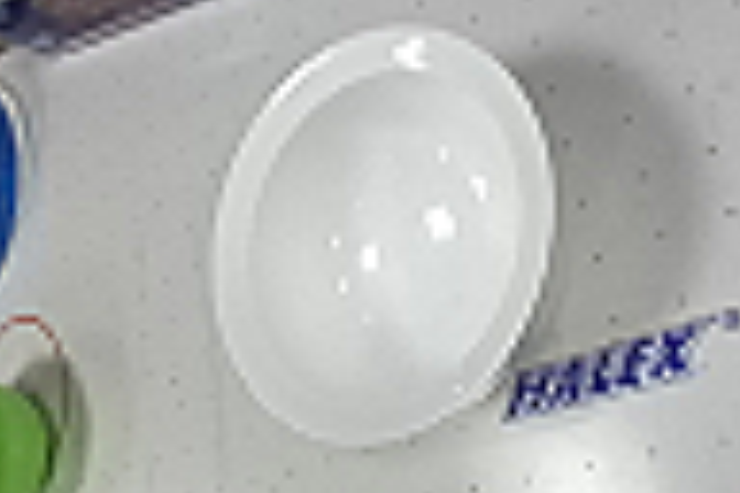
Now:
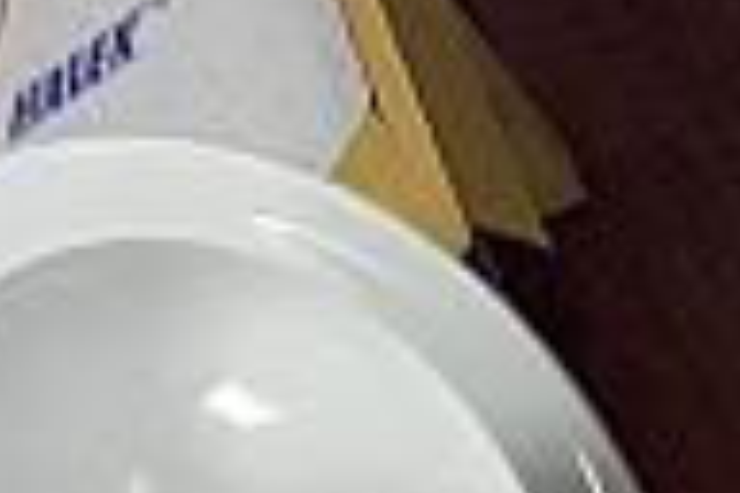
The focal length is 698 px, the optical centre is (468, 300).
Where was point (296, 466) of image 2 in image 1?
out of view
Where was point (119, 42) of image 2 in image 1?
[668, 351]
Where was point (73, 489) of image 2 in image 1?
out of view
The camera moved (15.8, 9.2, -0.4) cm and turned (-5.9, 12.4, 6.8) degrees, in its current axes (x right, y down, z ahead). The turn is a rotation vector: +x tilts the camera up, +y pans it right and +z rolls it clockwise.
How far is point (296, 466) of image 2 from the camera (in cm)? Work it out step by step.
In image 1: out of view, so can't triangulate
Depth by eye ≈ 18.5 cm
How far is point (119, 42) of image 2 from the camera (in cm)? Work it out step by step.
In image 1: (668, 351)
Lens distortion: small
Corrected for the turn = (668, 351) rotated by (5.9, -12.4, -6.8) degrees = (512, 264)
Shift in x = 512 - 119 = 393 px
Pixels from centre = 512 - 468 = 44 px
Depth = (focal length · move right - pixels from centre · move ahead) / shift = (698 · 15.8 - 44 · (-0.4)) / 393 = (11028.4 - (-17.6)) / 393 = 11046 / 393 = 28.1 cm
